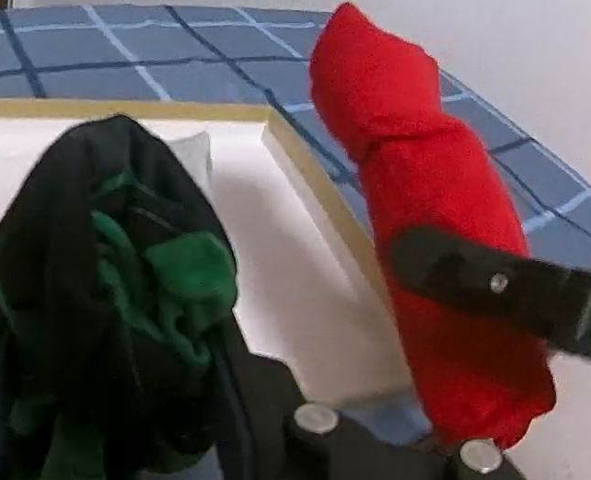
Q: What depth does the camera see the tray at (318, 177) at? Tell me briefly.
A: Looking through the camera, the tray at (318, 177) is about 39.9 cm away.
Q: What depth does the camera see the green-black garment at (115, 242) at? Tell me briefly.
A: Looking through the camera, the green-black garment at (115, 242) is about 9.7 cm away.
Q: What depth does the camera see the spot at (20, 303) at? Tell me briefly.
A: Looking through the camera, the spot at (20, 303) is about 9.1 cm away.
